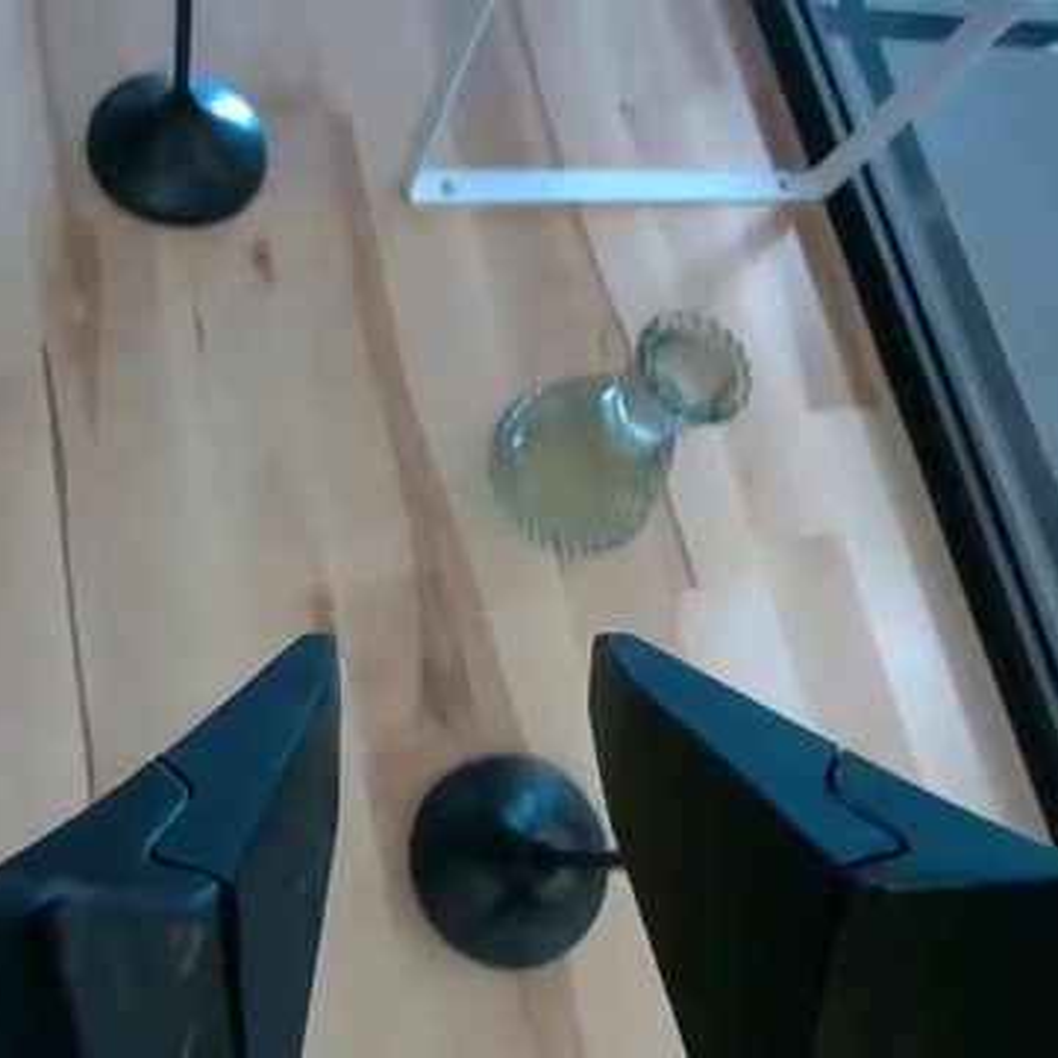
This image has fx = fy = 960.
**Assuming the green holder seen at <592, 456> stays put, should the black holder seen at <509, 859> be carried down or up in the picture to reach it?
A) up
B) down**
A) up

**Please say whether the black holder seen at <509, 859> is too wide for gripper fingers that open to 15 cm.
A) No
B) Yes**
A) No

